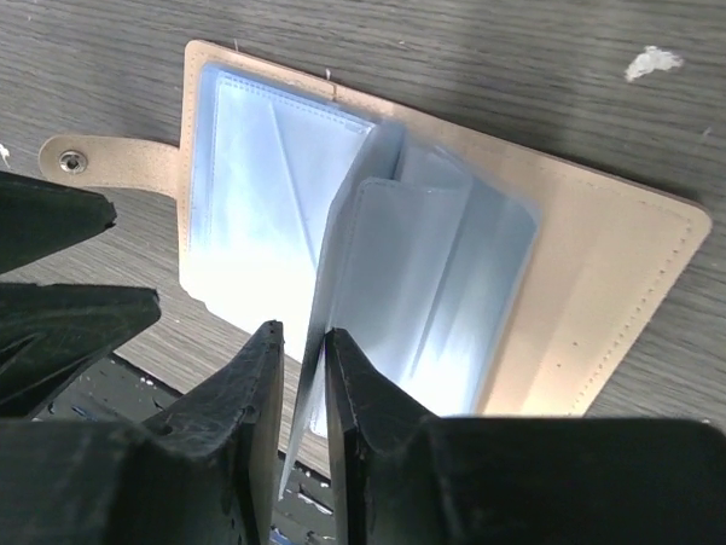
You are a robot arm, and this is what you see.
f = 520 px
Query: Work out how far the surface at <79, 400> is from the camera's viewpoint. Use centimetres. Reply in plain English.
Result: Estimated at 31.9 centimeters.
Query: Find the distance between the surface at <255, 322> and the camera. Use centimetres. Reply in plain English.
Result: Roughly 20.9 centimeters.
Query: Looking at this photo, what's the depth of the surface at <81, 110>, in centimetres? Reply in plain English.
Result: Somewhere near 21.2 centimeters.
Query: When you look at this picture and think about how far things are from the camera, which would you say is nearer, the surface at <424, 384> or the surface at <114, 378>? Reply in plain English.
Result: Should be the surface at <424, 384>.
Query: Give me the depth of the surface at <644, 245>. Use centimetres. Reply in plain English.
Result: Close to 13.9 centimeters.
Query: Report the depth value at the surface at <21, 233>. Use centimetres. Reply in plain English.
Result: Roughly 16.5 centimeters.
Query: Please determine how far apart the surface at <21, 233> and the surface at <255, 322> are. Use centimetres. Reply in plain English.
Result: 9.0 centimeters or so.
